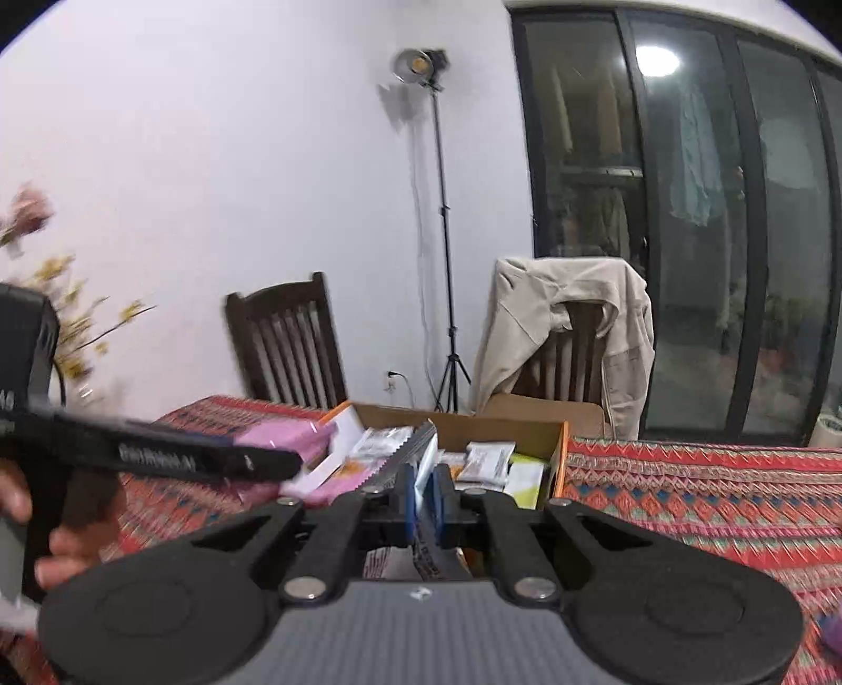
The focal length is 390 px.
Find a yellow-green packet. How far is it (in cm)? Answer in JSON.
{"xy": [527, 473], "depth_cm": 46.1}
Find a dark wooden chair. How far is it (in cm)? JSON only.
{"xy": [287, 348], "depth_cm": 108.4}
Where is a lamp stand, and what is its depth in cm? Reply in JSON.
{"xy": [445, 253], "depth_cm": 172.1}
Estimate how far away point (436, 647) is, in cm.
4.3
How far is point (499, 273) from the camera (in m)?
1.179
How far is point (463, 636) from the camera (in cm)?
4.5
